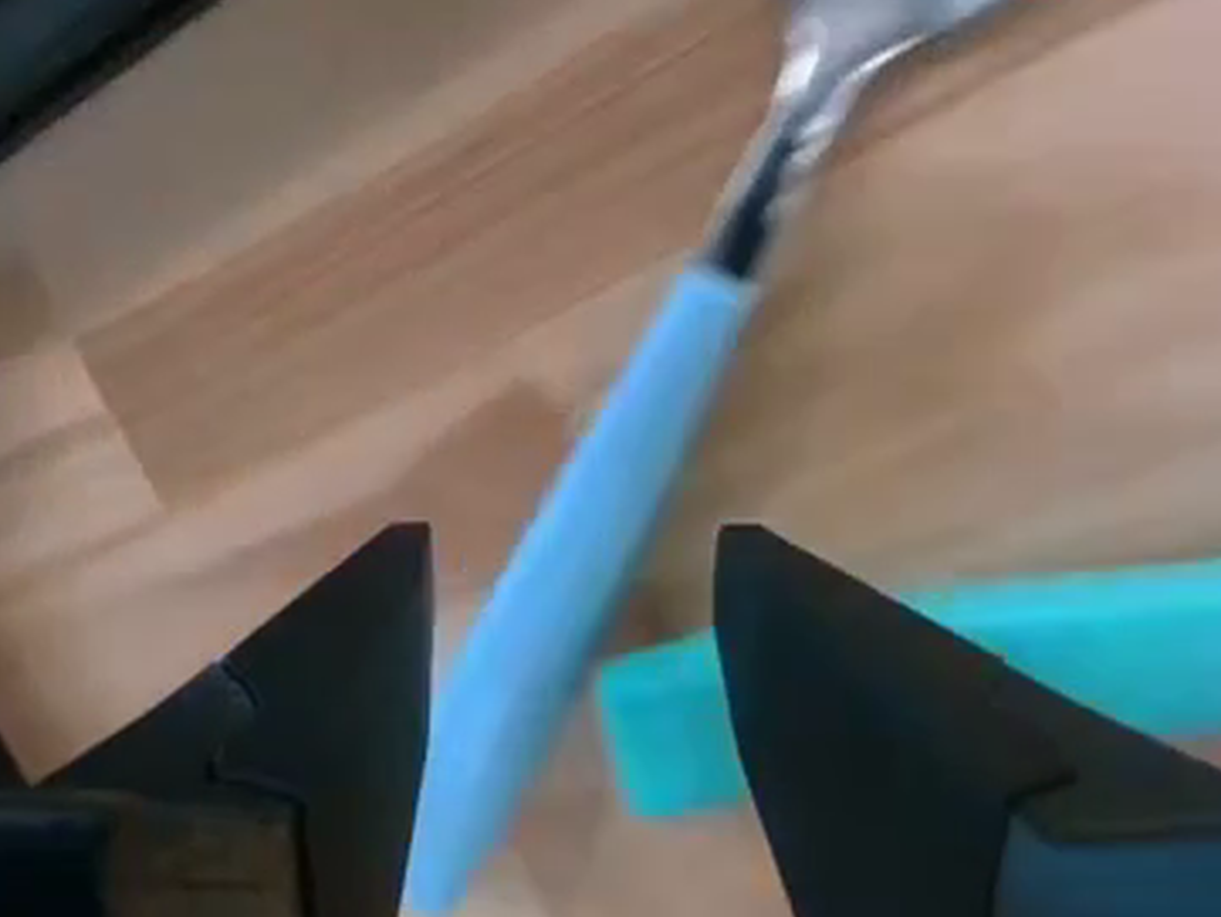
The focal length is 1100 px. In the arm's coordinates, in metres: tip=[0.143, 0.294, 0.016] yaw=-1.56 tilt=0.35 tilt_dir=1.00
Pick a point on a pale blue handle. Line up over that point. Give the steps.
Pale blue handle: pixel (515, 675)
Spot straight below the gripper: (616, 514)
Error right in the picture ≈ -0.012 m
Error up in the picture ≈ -0.022 m
Picture right, in the arm's axes = (cos(yaw), sin(yaw)) = (cos(-1.56), sin(-1.56)) = (0.011, -1.000)
Picture up, in the arm's axes = (-sin(yaw), cos(yaw)) = (1.000, 0.011)
Move = error right × picture right + error up × picture up = -0.012 × (0.011, -1.000) + (-0.022) × (1.000, 0.011) = (-0.022, 0.012) m
Target = tip + move = (0.143, 0.294) + (-0.022, 0.012) = (0.121, 0.306) m
Distance to move = √((-0.022)² + 0.012²) = 0.025 m
Lined up to begin with (within 0.02 m)? 0.025 ≥ 0.02, so no
